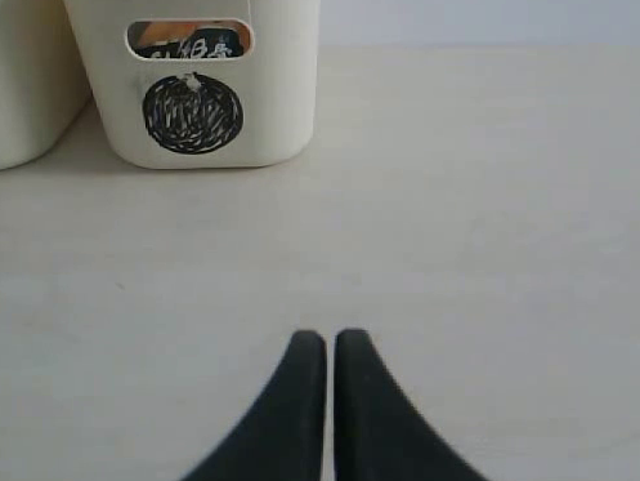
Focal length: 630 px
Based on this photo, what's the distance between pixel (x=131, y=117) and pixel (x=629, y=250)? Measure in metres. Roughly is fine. 0.34 m
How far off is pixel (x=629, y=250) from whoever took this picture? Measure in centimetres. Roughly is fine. 40 cm
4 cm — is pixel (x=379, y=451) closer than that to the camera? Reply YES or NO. NO
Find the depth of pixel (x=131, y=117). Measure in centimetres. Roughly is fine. 44 cm
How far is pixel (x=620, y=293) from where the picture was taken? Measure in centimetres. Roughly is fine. 37 cm
